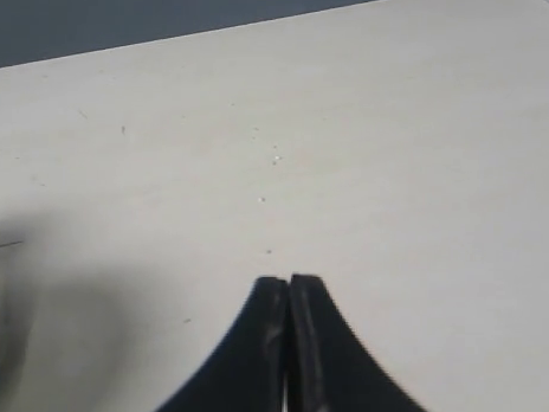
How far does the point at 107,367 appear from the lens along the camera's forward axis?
13.04 inches

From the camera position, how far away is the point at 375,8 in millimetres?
656

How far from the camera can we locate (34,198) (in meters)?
0.458

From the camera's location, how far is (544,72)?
1.637 feet

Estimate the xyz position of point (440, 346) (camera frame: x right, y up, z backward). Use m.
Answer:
(0.087, -0.073, -0.312)

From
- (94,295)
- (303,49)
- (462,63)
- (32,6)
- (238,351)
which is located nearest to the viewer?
(238,351)

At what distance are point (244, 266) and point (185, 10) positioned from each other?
1.953ft

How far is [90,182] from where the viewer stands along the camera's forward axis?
46.3 centimetres

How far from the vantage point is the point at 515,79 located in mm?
497

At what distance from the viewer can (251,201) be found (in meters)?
0.421

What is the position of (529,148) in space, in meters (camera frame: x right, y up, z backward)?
(0.187, 0.042, -0.424)

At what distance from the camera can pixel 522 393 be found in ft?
0.941

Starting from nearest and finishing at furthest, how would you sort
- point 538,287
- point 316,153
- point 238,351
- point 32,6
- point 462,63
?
point 238,351, point 538,287, point 316,153, point 462,63, point 32,6

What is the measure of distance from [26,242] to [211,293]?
0.149m

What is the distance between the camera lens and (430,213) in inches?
15.24

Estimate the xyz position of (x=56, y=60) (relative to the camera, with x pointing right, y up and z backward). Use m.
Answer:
(-0.240, 0.160, -0.644)

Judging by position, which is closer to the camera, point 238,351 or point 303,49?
point 238,351

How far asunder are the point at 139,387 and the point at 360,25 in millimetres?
455

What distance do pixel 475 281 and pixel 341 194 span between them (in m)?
0.113

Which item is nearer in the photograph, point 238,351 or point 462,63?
point 238,351

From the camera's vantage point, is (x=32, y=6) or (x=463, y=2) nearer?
(x=463, y=2)

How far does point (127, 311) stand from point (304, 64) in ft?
1.038

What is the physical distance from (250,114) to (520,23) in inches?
11.75
